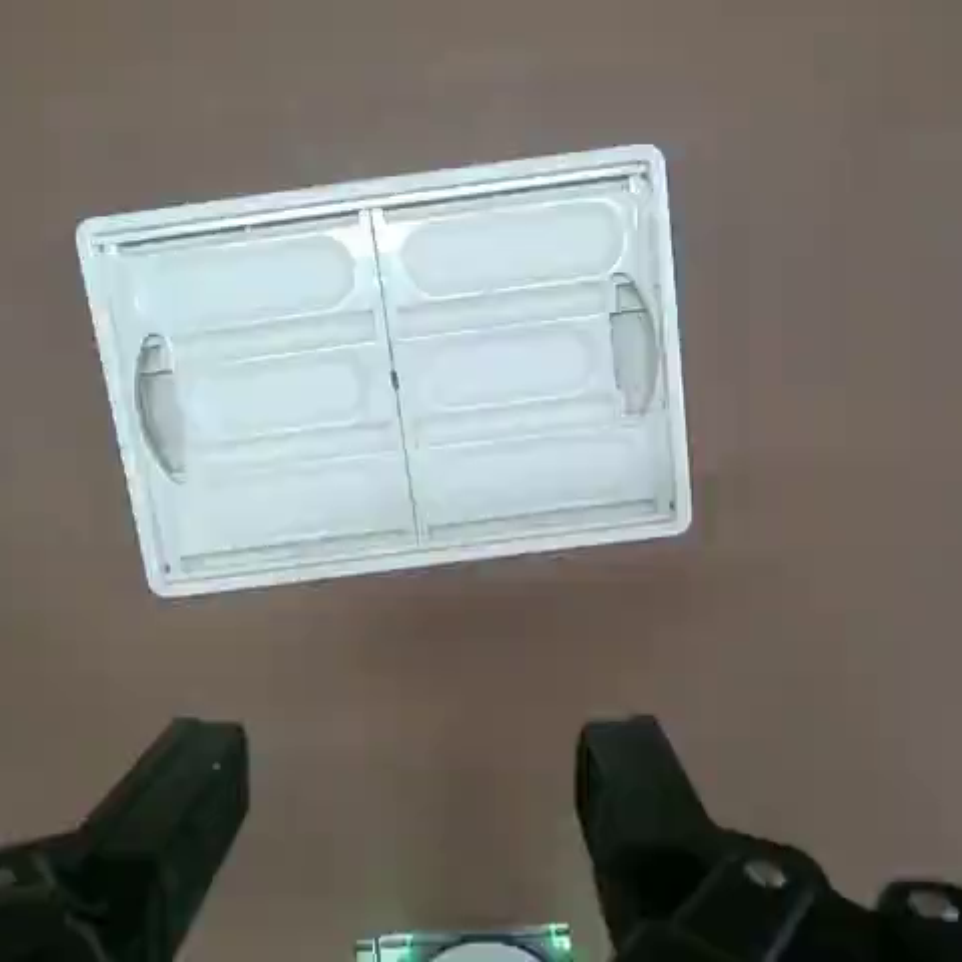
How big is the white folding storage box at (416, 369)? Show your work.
Real size ~ 41.6 cm
Edge pixels: (113, 407), (677, 337)
Apparent size = sqrt((677 - 113)**2 + (407 - 337)**2) = 568 px
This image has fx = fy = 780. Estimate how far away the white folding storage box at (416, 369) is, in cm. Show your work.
Depth = focal length * real size / apparent size = 780 * 41.6 / 568 = 57.1 cm
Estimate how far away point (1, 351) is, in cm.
59.6
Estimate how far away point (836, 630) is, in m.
0.64
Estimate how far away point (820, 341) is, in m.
0.60
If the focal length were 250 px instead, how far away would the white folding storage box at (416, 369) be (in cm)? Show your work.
Depth = focal length * real size / apparent size = 250 * 41.6 / 568 = 18.3 cm
